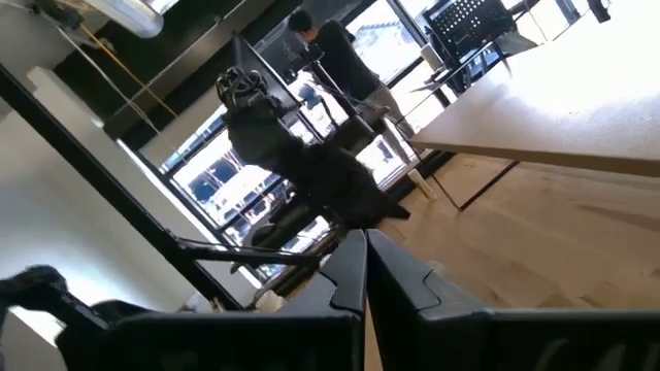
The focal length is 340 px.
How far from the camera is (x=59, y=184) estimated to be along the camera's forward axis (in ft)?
8.374

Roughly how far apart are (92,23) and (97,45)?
0.195m

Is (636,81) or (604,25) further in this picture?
(604,25)

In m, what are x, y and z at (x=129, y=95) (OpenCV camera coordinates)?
(-1.800, -0.787, 2.862)

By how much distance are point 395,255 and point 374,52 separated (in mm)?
3393

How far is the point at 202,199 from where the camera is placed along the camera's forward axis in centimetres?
329.7

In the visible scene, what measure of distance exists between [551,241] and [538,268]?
0.038 metres

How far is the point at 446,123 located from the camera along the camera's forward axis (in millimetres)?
443

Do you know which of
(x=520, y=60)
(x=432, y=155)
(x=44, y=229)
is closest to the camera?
(x=520, y=60)

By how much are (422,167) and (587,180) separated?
41.2 centimetres

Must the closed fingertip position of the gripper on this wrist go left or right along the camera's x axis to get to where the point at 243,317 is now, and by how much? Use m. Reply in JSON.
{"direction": "left", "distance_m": 0.020}

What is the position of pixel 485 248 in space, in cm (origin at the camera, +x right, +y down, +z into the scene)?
(18.9, 8.0, 42.6)

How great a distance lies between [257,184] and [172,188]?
794 mm

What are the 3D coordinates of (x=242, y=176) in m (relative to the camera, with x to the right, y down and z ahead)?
(-0.931, -0.093, 3.291)

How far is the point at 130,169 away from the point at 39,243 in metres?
0.884

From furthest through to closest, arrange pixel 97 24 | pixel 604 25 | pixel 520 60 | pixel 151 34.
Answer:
pixel 97 24
pixel 151 34
pixel 520 60
pixel 604 25

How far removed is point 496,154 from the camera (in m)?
0.287

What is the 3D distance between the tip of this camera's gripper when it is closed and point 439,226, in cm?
47.3

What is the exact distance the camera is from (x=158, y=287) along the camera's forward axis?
2.759 meters

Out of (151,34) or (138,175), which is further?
(138,175)

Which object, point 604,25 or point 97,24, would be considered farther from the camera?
point 97,24

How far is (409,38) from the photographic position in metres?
3.191

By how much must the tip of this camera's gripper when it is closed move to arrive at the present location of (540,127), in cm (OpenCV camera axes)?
(14.8, -6.5, 14.9)

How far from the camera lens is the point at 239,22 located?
9.454 ft

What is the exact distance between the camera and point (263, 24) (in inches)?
114.54

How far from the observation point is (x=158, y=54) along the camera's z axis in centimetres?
281.3

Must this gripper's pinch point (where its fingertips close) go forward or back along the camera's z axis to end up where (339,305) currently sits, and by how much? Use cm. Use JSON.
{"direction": "back", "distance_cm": 4.9}
